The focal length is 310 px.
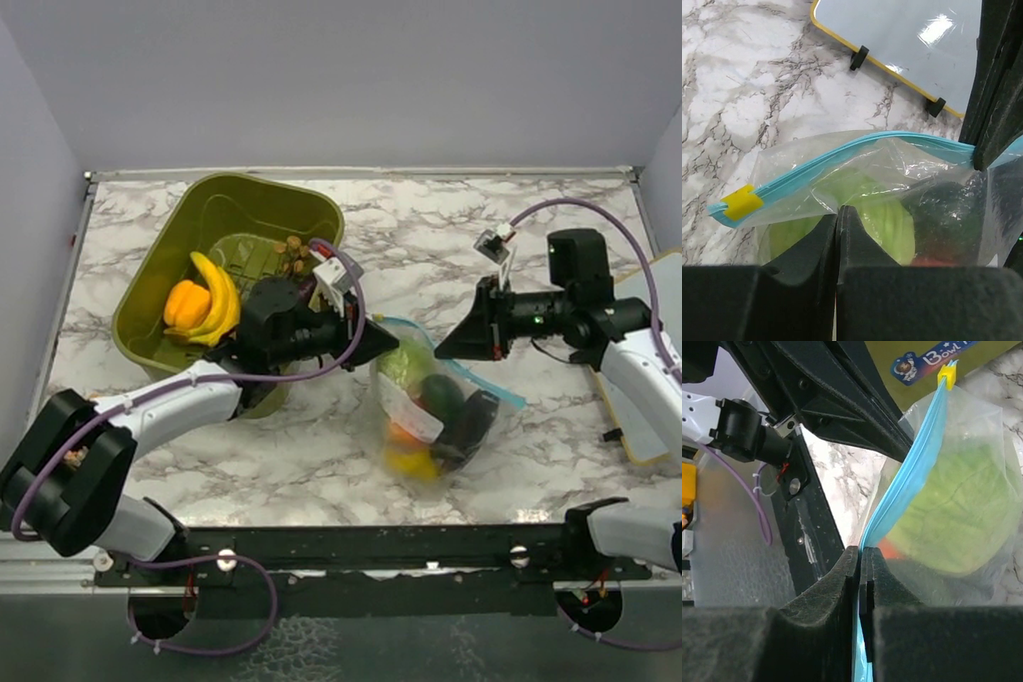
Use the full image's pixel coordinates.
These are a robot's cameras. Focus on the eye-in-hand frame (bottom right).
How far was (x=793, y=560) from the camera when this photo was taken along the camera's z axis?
1.745 feet

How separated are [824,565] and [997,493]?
341 millimetres

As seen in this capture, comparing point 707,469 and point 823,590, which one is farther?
point 707,469

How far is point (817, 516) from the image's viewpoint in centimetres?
51.0

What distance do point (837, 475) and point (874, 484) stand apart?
82 millimetres

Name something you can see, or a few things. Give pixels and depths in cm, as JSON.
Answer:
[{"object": "zipper strip", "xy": [908, 462], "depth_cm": 14.0}]

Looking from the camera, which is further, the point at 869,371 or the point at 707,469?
the point at 707,469

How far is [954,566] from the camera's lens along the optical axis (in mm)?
186

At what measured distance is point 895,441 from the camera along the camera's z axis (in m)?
0.17

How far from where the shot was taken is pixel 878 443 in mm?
190

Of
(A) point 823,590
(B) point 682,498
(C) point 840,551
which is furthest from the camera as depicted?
(B) point 682,498

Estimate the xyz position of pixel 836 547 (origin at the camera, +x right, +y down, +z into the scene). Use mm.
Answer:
(-23, 54, 468)

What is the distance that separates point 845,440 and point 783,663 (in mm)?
184

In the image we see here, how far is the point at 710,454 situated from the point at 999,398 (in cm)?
77.1

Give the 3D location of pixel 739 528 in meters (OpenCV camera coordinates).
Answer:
(-0.244, 0.036, 0.689)

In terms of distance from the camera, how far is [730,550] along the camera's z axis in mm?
701

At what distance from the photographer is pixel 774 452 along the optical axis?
0.57m

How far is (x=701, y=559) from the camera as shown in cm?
80.2
